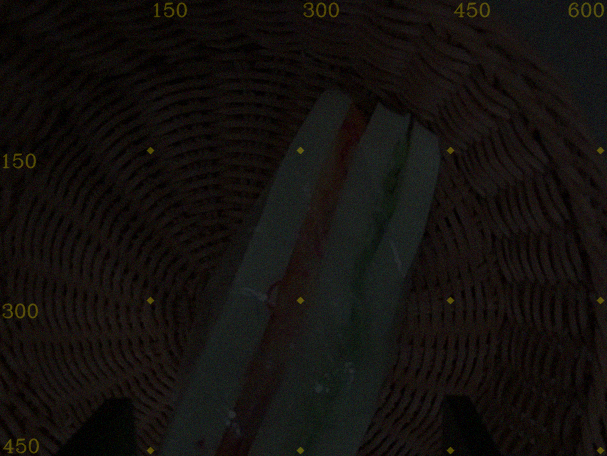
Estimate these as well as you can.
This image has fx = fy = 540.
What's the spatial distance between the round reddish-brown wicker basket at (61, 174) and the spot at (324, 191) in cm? 13.0
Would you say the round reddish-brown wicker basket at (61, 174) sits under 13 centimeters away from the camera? No.
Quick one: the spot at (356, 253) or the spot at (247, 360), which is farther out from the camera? spot at (356, 253)
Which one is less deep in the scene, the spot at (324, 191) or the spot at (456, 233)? spot at (324, 191)
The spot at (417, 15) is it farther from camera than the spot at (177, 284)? No.
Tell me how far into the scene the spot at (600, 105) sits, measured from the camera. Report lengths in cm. 20.8
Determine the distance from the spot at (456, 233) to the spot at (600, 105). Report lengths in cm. 8.0
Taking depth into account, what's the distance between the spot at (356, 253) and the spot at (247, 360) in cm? 4.4
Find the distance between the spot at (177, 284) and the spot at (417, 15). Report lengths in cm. 14.6
